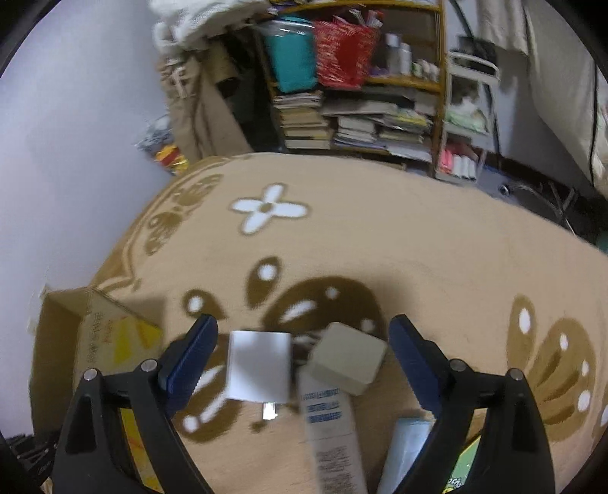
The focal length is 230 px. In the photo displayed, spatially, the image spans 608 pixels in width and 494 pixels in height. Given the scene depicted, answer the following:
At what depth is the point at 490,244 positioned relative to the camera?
220 millimetres

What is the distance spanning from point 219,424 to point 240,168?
0.387m

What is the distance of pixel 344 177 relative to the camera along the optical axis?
321 millimetres

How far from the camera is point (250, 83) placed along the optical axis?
33.59 inches

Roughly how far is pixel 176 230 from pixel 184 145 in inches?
31.12

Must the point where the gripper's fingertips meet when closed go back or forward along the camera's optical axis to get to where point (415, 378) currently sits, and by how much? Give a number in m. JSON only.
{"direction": "back", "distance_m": 0.055}

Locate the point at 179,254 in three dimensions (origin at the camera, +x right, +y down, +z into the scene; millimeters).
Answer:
(-168, 2, 287)

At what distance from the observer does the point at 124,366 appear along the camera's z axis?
0.149 metres

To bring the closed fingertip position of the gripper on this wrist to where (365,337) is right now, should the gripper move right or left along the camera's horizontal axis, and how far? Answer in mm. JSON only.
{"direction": "right", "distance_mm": 49}

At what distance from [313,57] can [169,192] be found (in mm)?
667

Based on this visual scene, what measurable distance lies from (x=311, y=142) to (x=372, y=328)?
0.940 metres

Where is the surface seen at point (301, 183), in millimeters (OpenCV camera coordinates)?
(-2, -100, 326)

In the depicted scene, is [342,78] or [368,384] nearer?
[368,384]

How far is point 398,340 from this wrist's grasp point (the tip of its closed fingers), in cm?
5.5

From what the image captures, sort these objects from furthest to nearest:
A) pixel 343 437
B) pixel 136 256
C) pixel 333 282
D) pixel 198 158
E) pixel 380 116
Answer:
pixel 198 158, pixel 380 116, pixel 136 256, pixel 333 282, pixel 343 437

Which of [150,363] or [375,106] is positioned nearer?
[150,363]

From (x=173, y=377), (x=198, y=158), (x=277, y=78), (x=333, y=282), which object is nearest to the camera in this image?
(x=173, y=377)

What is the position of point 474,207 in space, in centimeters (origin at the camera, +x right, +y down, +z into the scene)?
(23.7, -6.3, 25.5)

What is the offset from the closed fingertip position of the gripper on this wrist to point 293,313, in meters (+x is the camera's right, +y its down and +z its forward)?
(-0.010, 0.021, 0.088)

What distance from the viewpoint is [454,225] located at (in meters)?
0.244

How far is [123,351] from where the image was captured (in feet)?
0.506

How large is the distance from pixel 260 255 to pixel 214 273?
5.8 centimetres

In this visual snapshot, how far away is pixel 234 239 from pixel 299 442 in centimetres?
23.5

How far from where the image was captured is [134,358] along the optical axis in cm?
16.5

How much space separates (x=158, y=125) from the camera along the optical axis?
2.723 feet

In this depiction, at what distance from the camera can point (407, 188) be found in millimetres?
293

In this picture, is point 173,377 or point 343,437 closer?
point 173,377
